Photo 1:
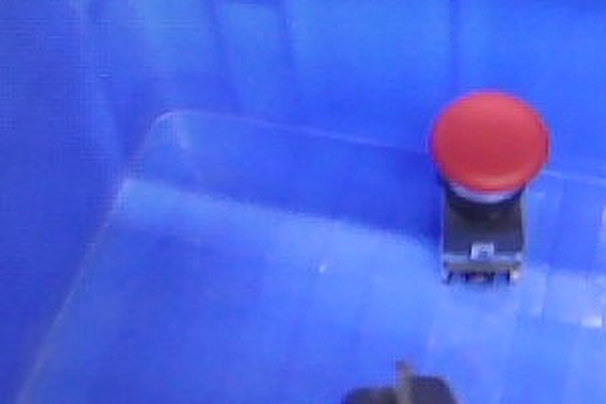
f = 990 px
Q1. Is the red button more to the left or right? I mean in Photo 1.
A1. right

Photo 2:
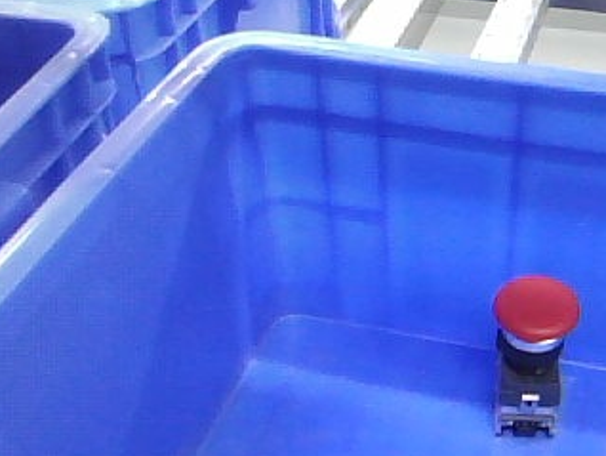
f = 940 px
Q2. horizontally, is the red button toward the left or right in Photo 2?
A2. right

